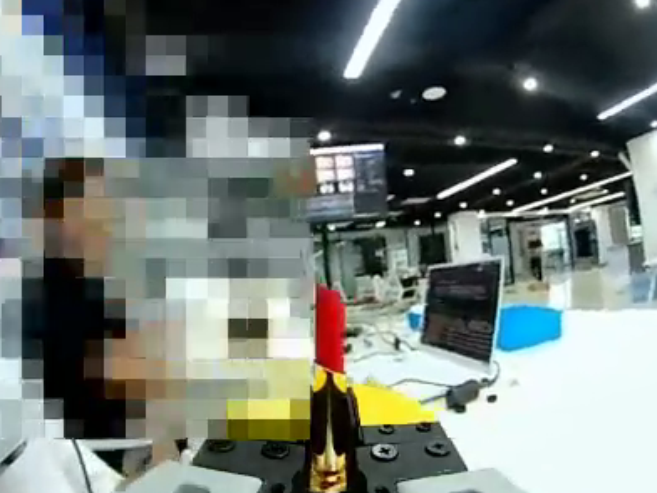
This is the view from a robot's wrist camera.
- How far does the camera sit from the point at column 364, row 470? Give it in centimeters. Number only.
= 6.6
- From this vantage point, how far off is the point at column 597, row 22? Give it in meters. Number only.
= 1.915
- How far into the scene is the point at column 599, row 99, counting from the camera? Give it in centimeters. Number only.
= 307.2
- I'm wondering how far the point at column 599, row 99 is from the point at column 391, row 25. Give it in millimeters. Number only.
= 2908
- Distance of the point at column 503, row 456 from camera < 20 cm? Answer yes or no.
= No.
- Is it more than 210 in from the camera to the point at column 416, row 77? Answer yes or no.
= No.
